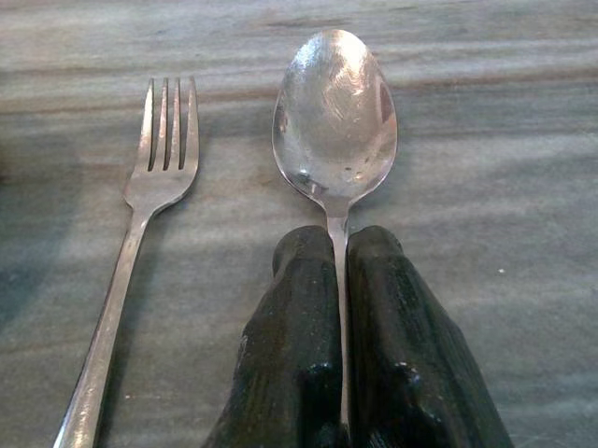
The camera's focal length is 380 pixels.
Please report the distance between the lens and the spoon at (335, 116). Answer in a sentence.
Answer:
Seen from the camera, the spoon at (335, 116) lies at a depth of 12.5 cm.
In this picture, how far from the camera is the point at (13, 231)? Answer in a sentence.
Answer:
The estimated depth of the point at (13, 231) from the camera is 12.1 cm.
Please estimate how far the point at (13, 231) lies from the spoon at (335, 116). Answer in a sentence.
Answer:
The distance of the point at (13, 231) from the spoon at (335, 116) is about 11.1 cm.
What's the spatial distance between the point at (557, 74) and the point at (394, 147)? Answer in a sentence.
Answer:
Going straight from the point at (557, 74) to the point at (394, 147) covers 9.8 cm.
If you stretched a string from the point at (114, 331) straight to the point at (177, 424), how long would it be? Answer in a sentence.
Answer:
The 3D distance between the point at (114, 331) and the point at (177, 424) comes to 3.0 cm.
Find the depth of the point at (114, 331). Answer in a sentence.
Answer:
The camera sees the point at (114, 331) at a depth of 9.6 cm.
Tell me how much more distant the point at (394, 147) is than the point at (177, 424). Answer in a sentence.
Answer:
Compared with the point at (177, 424), the point at (394, 147) is farther from the lens by 4.0 cm.
